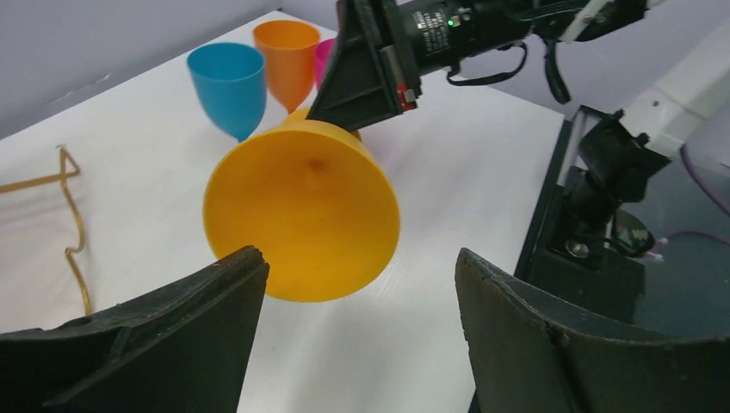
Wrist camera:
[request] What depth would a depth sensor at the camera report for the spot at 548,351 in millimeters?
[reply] About 68 millimeters from the camera.
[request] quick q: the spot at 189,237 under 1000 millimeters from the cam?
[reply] Yes
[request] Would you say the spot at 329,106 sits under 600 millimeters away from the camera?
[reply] Yes
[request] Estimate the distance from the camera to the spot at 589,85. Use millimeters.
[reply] Somewhere near 710 millimeters.
